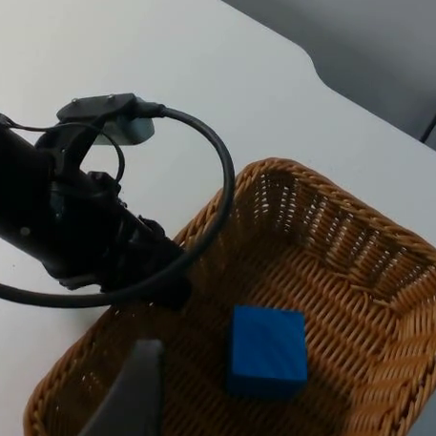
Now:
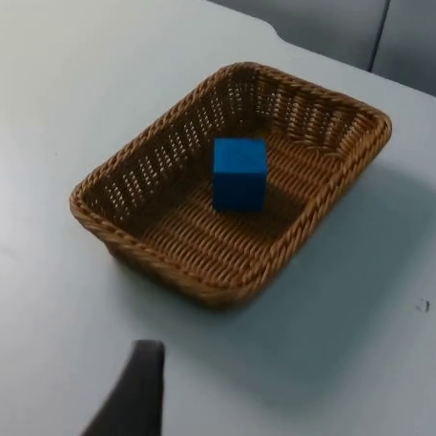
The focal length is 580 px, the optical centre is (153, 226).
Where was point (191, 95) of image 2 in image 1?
[203, 217]
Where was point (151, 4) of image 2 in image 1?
[151, 3]
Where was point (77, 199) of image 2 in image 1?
[34, 423]
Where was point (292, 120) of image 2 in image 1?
[335, 245]
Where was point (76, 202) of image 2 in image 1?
[32, 429]
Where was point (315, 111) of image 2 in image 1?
[369, 244]
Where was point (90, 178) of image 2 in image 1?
[56, 376]
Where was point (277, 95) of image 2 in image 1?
[318, 210]
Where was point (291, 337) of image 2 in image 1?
out of view
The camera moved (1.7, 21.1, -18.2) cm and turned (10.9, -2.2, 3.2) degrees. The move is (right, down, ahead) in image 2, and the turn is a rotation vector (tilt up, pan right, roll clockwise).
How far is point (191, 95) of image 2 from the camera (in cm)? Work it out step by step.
In image 1: (203, 217)
Lens distortion: small
With the camera's turn undone = (203, 217) rotated by (-10.9, 2.2, -3.2) degrees = (229, 325)
Parallax in y = 325 - 95 = 230 px
Pixels from centre = 325 - 226 = 99 px
Depth = (focal length × move down - pixels from centre × move ahead) / parallax = (580 × 21.1 - 99 × (-18.2)) / 230 = (12238 - (-1801.8)) / 230 = 14039.8 / 230 = 61.0 cm
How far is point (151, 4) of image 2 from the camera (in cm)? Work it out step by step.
In image 1: (151, 3)
Lens distortion: small
With the camera's turn undone = (151, 3) rotated by (-10.9, 2.2, -3.2) degrees = (164, 122)
Parallax in y = 122 - 4 = 118 px
Pixels from centre = 122 - 226 = -104 px
Depth = (focal length × move down - pixels from centre × move ahead) / parallax = (580 × 21.1 - (-104) × (-18.2)) / 118 = (12238 - 1892.8) / 118 = 10345.2 / 118 = 87.7 cm
